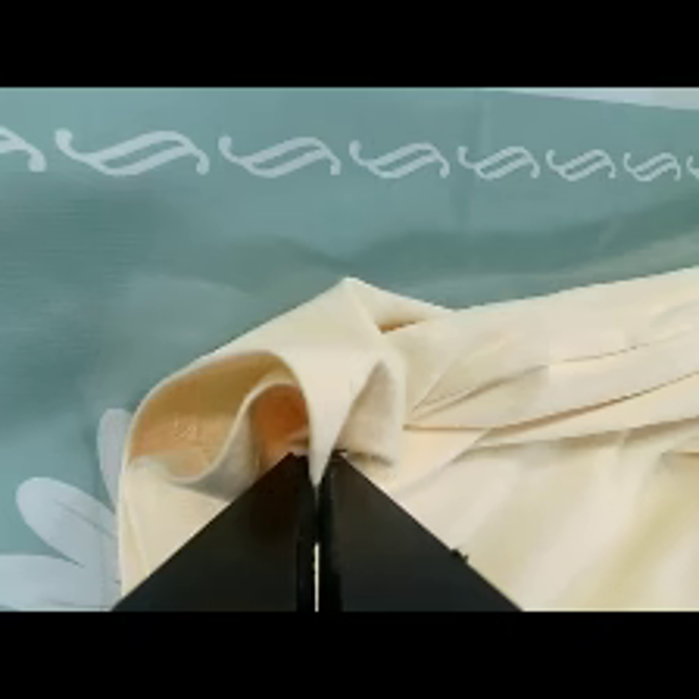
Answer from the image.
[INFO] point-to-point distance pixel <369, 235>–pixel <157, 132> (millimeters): 61
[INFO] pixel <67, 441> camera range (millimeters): 164
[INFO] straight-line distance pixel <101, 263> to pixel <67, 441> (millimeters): 40
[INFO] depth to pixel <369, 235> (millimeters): 194
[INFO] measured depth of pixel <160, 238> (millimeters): 164
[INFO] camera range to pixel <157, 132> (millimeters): 157
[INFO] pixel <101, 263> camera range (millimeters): 159
